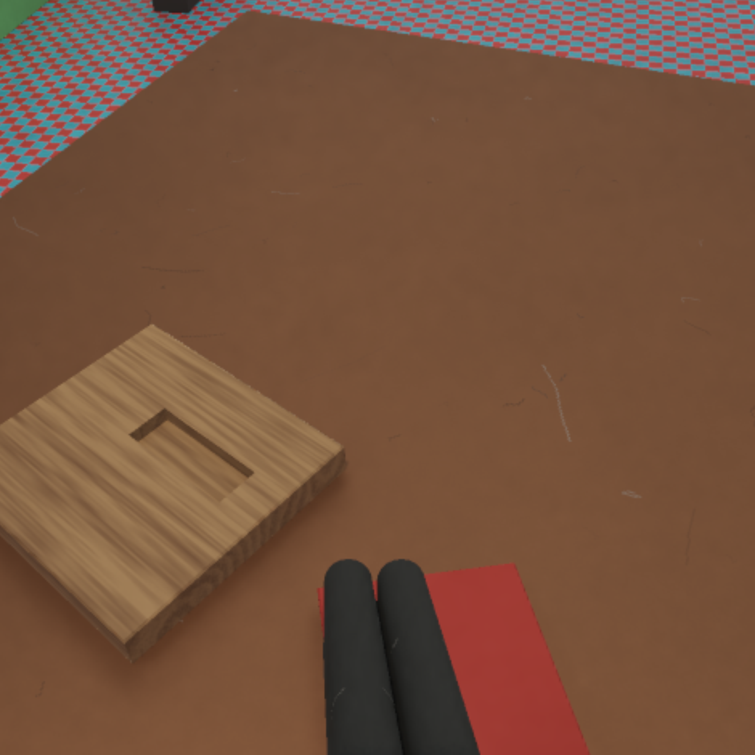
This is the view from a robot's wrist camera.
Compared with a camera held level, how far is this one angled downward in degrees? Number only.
45
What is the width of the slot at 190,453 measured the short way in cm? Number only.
1.2
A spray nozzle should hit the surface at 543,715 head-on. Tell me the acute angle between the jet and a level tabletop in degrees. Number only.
79
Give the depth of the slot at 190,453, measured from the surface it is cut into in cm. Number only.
0.5
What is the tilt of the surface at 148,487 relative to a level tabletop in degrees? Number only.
0
